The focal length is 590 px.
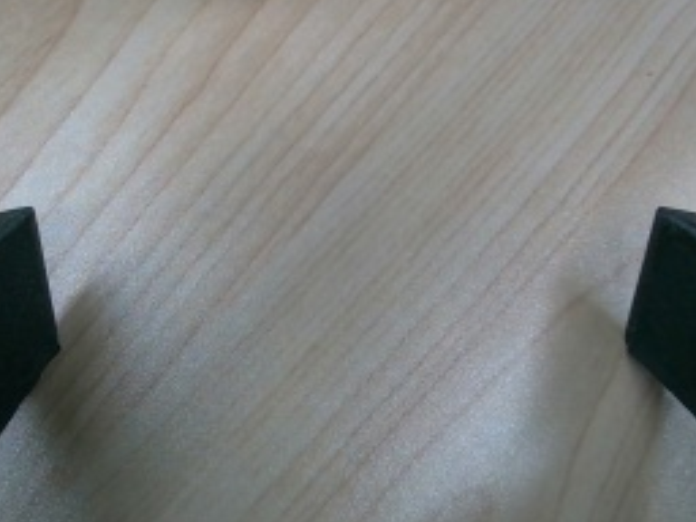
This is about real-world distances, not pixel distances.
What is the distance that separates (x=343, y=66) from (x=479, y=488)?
0.258 ft

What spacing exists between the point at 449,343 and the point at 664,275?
0.106 feet

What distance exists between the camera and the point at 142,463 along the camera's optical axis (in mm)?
86

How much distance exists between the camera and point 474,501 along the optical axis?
8.9cm

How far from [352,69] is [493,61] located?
0.092ft

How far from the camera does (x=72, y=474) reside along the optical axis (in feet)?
0.28

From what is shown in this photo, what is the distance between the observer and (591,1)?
0.13 metres

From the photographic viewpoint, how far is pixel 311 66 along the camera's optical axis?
0.374 feet

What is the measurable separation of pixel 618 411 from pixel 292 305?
54 millimetres

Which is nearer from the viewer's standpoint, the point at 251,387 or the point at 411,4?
the point at 251,387

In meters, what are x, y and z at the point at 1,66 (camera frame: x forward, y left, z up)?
(0.109, 0.067, 0.038)

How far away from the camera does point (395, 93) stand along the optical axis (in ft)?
0.37

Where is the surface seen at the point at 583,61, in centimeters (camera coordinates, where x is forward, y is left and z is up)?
(12.0, -4.6, 4.0)

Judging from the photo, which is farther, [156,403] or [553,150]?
[553,150]

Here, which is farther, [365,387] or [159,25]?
[159,25]

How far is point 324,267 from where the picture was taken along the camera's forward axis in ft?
0.33

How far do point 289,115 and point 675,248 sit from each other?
0.07 m

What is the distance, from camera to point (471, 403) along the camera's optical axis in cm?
9.4

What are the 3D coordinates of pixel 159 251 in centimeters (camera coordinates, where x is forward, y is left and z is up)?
(9.8, 3.2, 0.2)

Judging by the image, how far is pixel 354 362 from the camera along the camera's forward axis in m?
0.09

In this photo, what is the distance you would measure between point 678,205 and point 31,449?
11.6 centimetres
